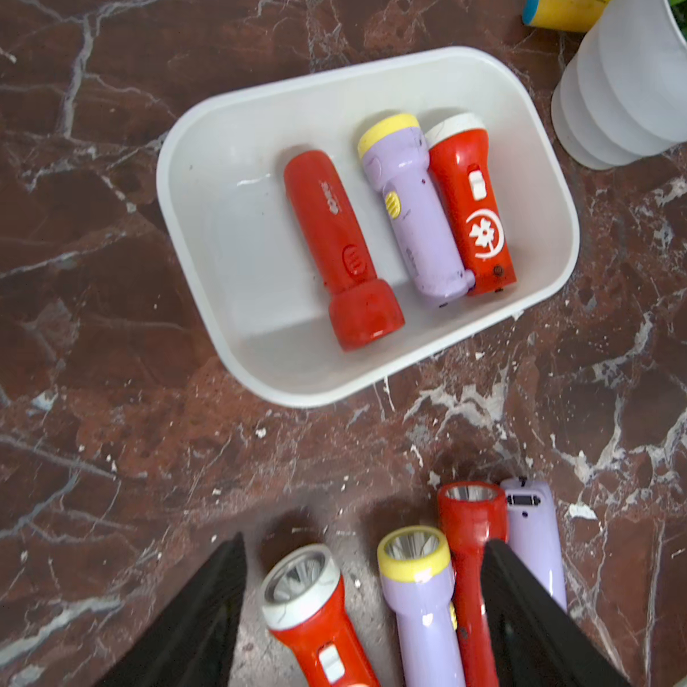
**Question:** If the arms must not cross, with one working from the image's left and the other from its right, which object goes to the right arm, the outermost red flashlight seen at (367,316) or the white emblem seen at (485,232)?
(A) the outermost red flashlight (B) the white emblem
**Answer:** B

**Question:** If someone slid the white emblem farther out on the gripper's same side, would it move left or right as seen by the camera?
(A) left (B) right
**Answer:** B

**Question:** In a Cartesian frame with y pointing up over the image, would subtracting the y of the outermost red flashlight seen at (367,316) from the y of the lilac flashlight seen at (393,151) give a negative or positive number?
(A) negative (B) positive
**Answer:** B

